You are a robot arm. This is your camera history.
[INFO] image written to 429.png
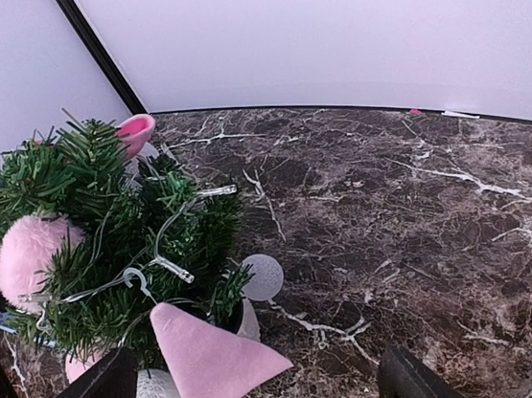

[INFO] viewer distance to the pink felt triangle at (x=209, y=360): 178 mm.
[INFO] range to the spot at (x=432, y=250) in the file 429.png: 334 mm.
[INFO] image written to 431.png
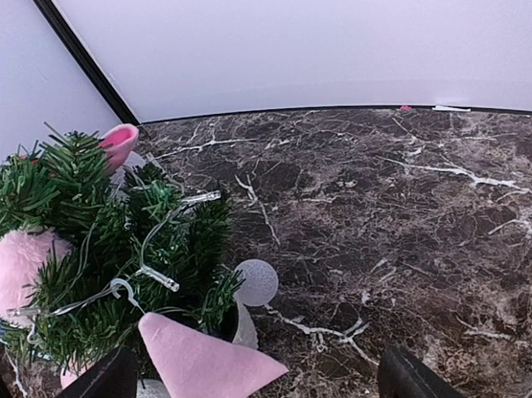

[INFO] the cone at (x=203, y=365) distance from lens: 173 mm.
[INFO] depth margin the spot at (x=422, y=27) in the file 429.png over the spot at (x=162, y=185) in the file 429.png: 202 mm.
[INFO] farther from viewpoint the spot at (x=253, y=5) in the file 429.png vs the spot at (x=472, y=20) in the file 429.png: The spot at (x=253, y=5) in the file 429.png.
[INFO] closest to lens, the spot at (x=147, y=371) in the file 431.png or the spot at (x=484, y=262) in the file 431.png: The spot at (x=147, y=371) in the file 431.png.
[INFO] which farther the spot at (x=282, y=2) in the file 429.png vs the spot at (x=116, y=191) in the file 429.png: The spot at (x=282, y=2) in the file 429.png.
